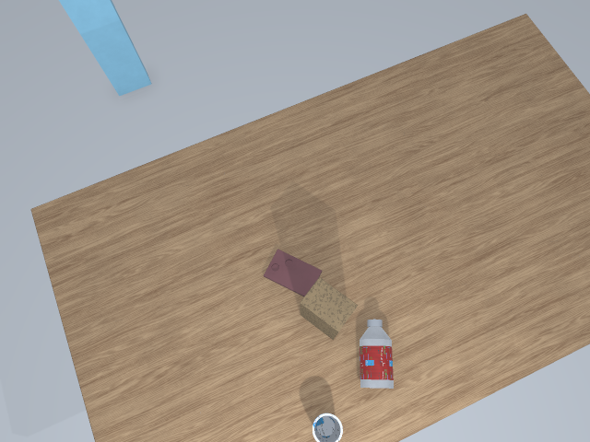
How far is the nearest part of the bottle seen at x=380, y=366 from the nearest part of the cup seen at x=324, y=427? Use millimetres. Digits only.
74

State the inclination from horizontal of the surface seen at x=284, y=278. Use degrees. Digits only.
1

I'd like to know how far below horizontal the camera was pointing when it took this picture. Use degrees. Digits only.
71

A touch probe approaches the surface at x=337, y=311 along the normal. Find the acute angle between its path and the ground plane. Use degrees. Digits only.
90

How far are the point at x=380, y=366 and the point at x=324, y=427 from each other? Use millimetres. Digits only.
165

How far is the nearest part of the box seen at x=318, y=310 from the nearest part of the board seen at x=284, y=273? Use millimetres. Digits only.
6

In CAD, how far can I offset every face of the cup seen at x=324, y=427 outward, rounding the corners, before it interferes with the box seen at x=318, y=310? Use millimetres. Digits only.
139

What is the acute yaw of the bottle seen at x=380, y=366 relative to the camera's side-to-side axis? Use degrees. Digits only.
89

